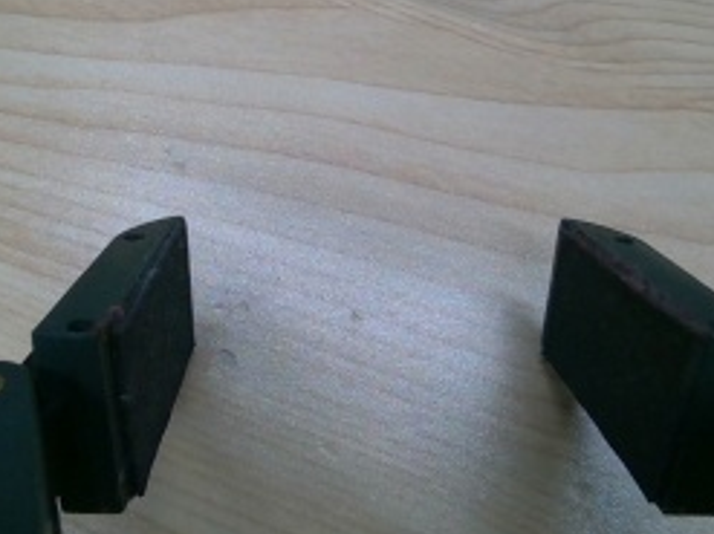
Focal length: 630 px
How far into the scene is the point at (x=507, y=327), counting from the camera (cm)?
About 12 cm.

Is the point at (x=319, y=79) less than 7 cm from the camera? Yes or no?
No.

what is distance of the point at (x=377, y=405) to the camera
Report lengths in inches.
About 4 in.

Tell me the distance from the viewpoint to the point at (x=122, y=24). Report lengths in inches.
About 6 in.

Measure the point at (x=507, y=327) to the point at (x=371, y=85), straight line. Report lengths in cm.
About 6 cm.

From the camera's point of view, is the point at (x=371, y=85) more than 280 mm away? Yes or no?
No.

